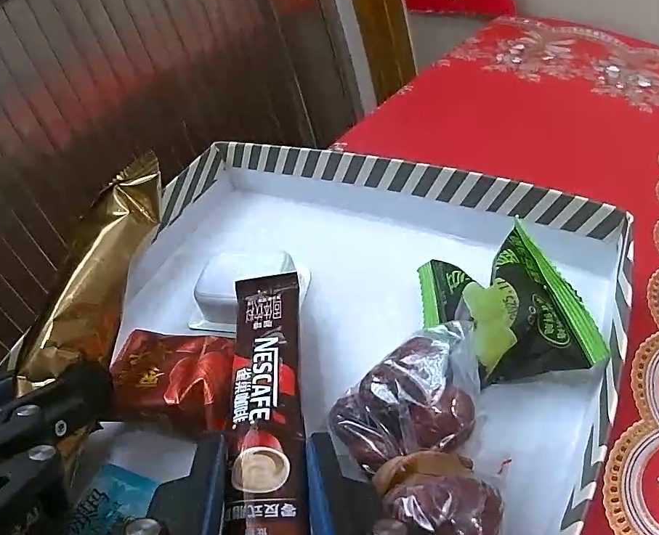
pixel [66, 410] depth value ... 112 mm
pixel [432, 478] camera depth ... 98 mm
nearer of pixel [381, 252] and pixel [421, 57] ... pixel [381, 252]
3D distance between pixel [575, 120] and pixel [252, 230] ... 242 mm
